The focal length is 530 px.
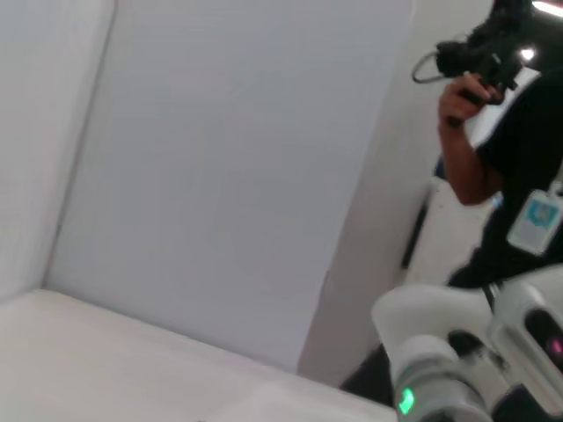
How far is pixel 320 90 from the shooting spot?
2.420 feet

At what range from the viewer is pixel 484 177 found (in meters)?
1.077

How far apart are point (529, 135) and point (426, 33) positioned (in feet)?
2.346

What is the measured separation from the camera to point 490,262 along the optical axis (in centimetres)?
98.6

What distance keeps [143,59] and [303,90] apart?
8.85 inches

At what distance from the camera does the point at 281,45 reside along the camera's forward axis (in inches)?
28.81

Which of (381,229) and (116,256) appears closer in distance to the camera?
(116,256)

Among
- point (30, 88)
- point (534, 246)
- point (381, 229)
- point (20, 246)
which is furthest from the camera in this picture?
point (381, 229)

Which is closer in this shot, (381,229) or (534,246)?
(534,246)

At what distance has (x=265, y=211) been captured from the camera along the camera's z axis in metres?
0.765

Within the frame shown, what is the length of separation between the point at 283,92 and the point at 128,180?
0.254 metres

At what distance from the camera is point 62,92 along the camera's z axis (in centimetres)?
67.8

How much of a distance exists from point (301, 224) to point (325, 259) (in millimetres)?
62

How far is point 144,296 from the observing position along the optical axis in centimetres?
79.3

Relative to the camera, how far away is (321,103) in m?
0.740

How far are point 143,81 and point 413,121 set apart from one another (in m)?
0.991

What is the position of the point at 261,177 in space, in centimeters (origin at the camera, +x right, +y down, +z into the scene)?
(-2.0, -5.2, 75.9)

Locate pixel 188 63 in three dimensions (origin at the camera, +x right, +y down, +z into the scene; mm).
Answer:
(-120, -208, 743)

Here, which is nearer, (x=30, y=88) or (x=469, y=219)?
(x=30, y=88)

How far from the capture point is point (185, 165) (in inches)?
30.06

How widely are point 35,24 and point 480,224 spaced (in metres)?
1.339

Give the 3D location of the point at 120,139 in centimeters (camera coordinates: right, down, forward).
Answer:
(-21.9, -10.6, 76.5)

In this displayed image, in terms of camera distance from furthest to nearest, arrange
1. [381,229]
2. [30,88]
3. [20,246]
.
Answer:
[381,229] > [20,246] > [30,88]
